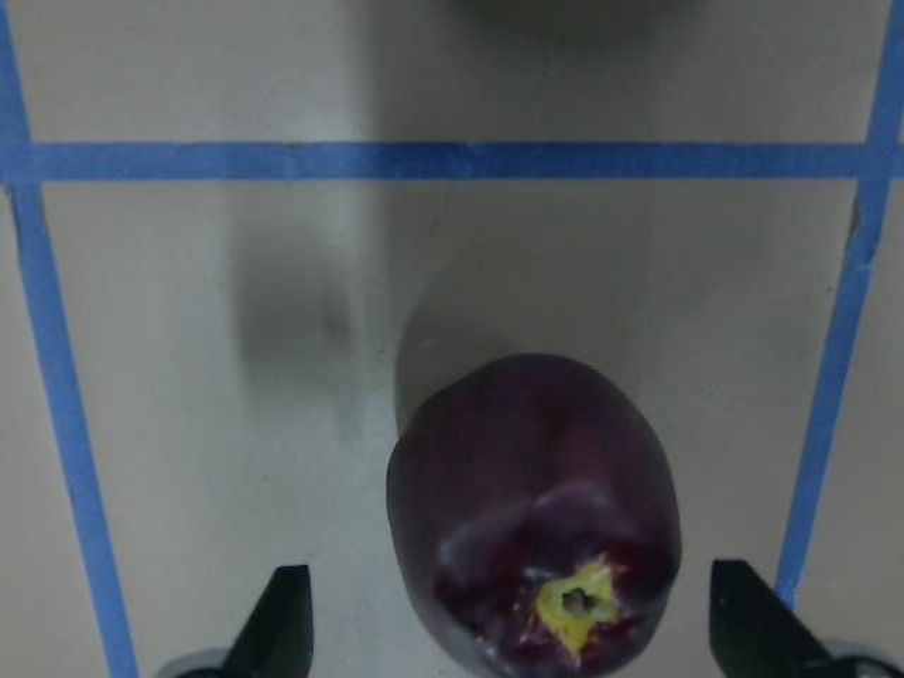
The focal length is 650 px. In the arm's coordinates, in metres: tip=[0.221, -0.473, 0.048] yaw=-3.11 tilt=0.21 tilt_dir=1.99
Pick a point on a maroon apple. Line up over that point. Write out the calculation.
Maroon apple: at (531, 504)
Spot straight below the gripper: (506, 576)
Gap right in the picture ≈ 0.004 m
Gap up in the picture ≈ 0.027 m
Picture right, in the arm's axes = (cos(yaw), sin(yaw)) = (cos(-3.11), sin(-3.11)) = (-1.000, -0.032)
Picture up, in the arm's axes = (-sin(yaw), cos(yaw)) = (0.032, -1.000)
Move = gap right × picture right + gap up × picture up = 0.004 × (-1.000, -0.032) + 0.027 × (0.032, -1.000) = (-0.003, -0.027) m
New position = tip + move = (0.221, -0.473) + (-0.003, -0.027) = (0.218, -0.500) m
Length of the move = √((-0.003)² + (-0.027)²) = 0.027 m
Already lined up (within 0.02 m)? 0.027 ≥ 0.02, so no
